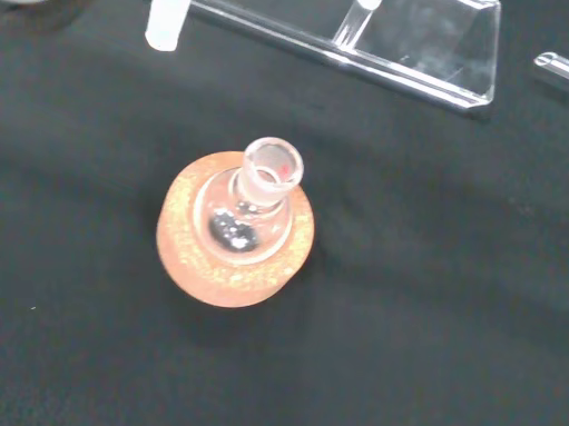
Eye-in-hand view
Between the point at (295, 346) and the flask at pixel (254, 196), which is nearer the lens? the flask at pixel (254, 196)
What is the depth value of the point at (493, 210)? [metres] 0.432 metres
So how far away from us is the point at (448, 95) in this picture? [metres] 0.458 metres
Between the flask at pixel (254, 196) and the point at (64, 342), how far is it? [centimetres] 11.7 centimetres
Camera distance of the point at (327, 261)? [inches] 15.1 inches
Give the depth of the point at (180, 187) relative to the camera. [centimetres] 34.3 centimetres
